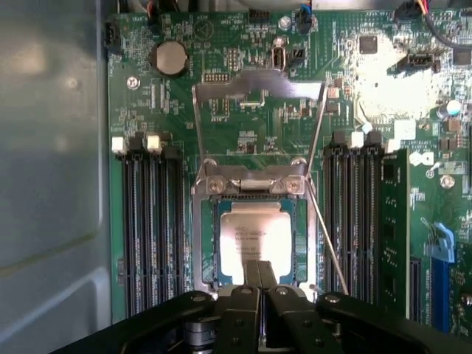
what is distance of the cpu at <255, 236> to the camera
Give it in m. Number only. 0.174
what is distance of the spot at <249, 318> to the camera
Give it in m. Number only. 0.087
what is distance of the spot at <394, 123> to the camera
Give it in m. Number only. 0.180
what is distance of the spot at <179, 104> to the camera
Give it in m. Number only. 0.181
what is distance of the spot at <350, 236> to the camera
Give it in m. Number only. 0.178
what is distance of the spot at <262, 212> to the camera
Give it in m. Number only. 0.174
